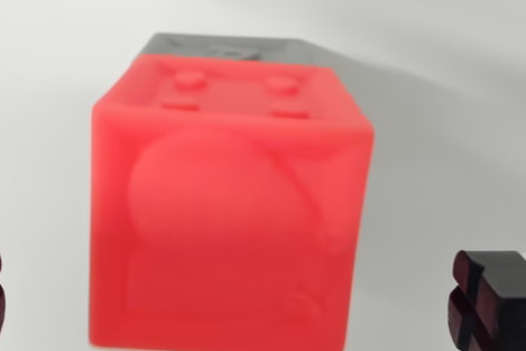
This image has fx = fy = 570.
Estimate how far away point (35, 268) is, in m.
0.235
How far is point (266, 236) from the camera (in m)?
0.111
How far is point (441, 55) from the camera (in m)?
0.210
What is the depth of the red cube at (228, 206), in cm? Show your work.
True size ≈ 5.2 cm
Edge pixels: (92, 197), (360, 216)
Apparent size = √((360 − 92)² + (216 − 197)²) = 269 px
Depth = focal length × true size / apparent size = 570 × 5.2 / 269 = 11.0 cm
